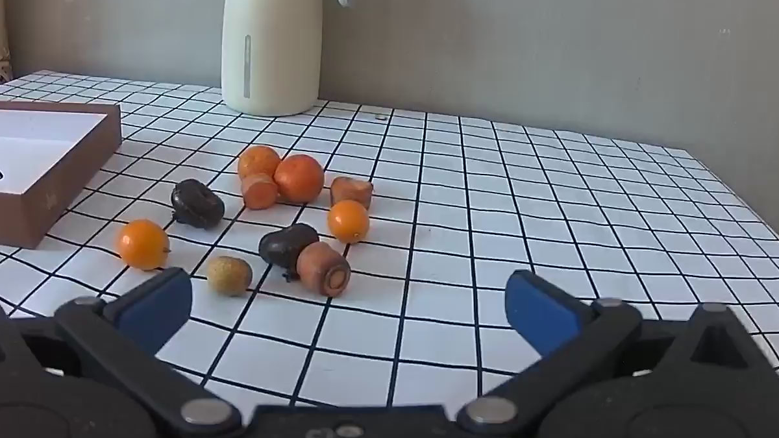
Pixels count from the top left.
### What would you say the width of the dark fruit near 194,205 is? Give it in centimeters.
About 4.4 cm

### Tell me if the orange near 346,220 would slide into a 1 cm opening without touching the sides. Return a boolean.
False

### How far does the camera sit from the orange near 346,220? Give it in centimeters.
About 35.6 cm

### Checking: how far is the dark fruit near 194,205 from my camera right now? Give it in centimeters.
About 35.2 cm

